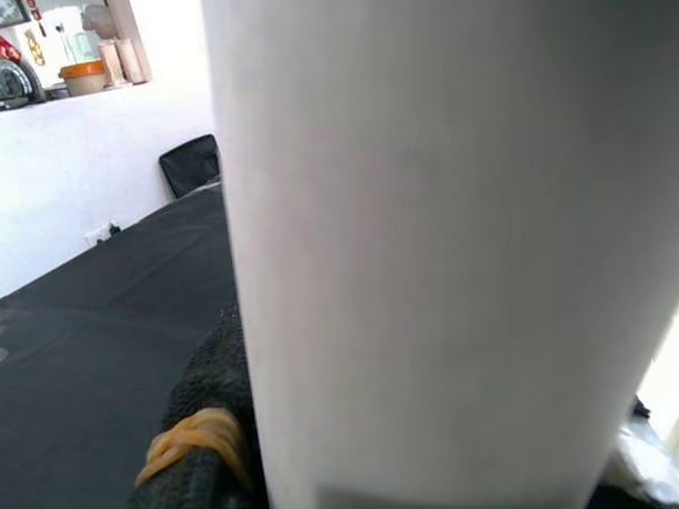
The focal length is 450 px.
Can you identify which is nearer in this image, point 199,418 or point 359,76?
point 359,76

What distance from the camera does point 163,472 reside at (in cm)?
6.2

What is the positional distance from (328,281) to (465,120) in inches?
0.86

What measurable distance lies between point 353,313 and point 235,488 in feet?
0.109

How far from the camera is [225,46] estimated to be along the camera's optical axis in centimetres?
4.7

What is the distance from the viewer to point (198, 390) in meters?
0.066

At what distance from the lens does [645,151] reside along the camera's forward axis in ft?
0.135

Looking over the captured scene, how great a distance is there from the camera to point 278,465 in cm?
6.4

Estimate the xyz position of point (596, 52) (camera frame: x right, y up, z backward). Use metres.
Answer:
(0.022, 0.017, -0.038)

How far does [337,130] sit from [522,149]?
0.057 feet

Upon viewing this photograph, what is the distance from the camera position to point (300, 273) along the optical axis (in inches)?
2.01

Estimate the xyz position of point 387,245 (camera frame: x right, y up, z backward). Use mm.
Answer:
(5, 1, -46)

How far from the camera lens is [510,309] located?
47 millimetres

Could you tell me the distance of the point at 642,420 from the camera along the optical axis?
6.7 cm

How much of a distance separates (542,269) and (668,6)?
0.025 metres

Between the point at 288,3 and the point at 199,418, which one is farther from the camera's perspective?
the point at 199,418

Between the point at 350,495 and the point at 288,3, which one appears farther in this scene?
the point at 350,495

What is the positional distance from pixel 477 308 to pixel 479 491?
0.030 m

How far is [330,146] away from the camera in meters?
0.044

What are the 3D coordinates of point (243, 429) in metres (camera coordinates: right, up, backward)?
(-0.014, -0.025, -0.065)
